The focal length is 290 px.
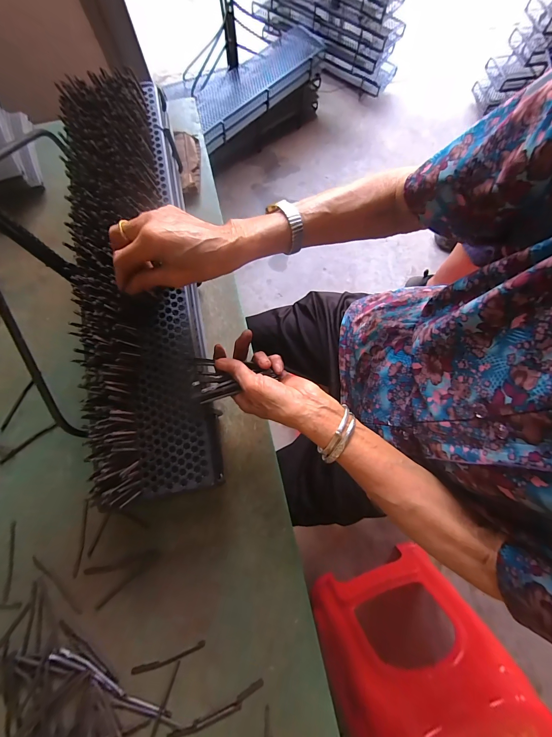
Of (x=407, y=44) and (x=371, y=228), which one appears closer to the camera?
(x=371, y=228)

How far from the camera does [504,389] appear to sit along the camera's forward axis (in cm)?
22.8

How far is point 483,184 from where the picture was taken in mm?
238

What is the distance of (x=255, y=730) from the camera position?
1.188 feet

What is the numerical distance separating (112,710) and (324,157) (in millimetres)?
1727

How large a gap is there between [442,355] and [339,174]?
134.9 cm

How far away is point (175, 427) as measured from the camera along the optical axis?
1.174 ft

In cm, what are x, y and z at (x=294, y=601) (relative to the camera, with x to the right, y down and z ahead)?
(2.6, 31.9, 39.8)

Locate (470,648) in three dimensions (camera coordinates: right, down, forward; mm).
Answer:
(400, 576, 599)

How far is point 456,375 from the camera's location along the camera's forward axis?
11.04 inches

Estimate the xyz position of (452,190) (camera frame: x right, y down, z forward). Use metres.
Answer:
(0.162, -0.163, 0.267)

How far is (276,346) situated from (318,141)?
53.19 inches

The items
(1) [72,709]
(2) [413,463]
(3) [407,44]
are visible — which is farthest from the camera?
(3) [407,44]

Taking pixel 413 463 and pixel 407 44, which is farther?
pixel 407 44

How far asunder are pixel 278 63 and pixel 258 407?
1577 mm

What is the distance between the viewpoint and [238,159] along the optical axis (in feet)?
4.236

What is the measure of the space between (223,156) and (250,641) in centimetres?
155.9

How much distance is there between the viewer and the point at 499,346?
0.234 metres

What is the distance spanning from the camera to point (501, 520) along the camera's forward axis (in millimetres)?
267

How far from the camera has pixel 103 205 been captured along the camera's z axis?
14.78 inches

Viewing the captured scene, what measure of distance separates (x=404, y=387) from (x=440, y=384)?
0.073m

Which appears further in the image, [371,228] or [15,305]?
[15,305]

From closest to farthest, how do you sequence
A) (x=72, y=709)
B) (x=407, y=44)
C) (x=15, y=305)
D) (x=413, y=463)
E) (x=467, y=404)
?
1. (x=467, y=404)
2. (x=413, y=463)
3. (x=72, y=709)
4. (x=15, y=305)
5. (x=407, y=44)
